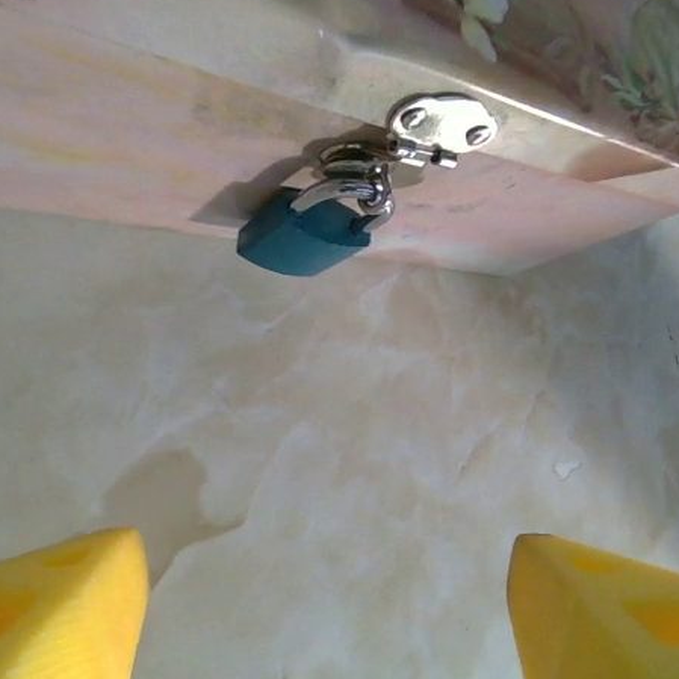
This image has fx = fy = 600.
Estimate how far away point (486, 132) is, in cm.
10.9
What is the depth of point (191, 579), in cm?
14.1
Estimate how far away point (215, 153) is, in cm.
11.9
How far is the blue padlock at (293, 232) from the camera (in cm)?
14.6
